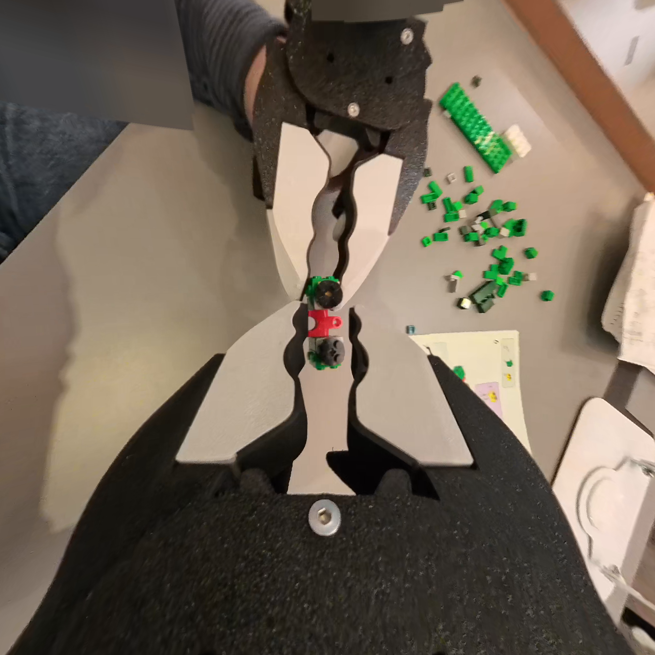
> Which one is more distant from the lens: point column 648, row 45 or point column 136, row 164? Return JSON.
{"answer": "point column 648, row 45"}
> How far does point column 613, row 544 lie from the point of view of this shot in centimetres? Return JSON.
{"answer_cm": 35}
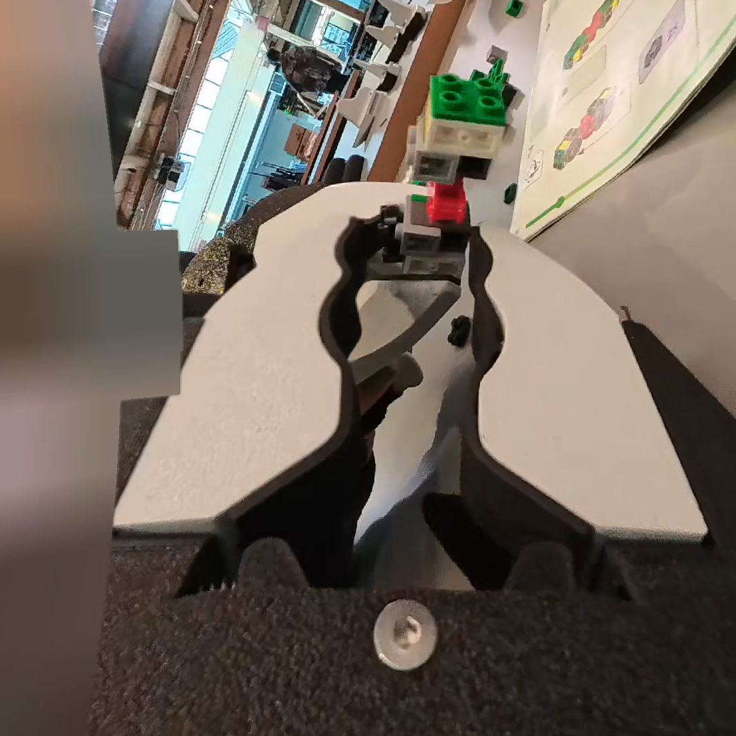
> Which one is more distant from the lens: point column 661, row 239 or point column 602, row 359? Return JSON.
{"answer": "point column 661, row 239"}
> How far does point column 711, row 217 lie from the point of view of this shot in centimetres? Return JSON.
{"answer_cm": 12}
